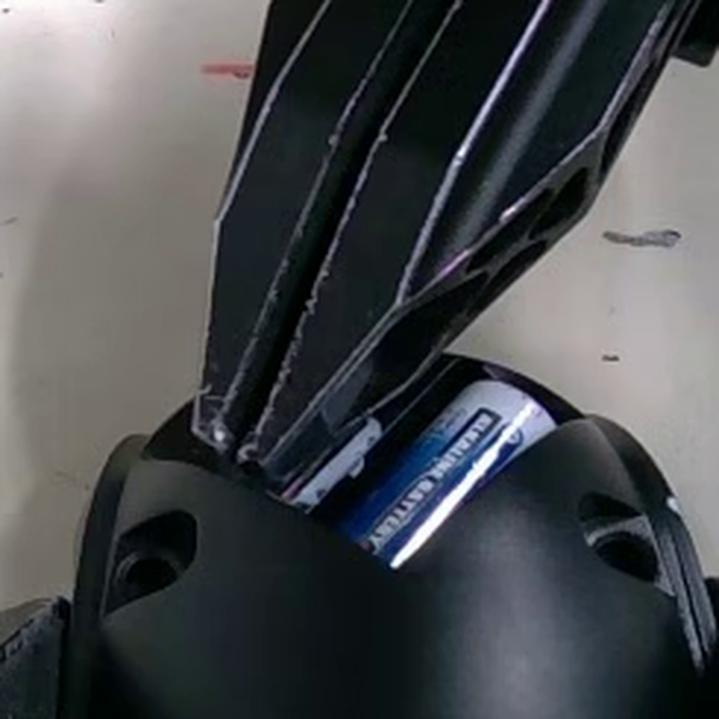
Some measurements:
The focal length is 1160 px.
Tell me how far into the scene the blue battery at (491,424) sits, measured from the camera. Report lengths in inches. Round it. I'd estimate 4in.
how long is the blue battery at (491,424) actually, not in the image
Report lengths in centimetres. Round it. It's about 2cm long.
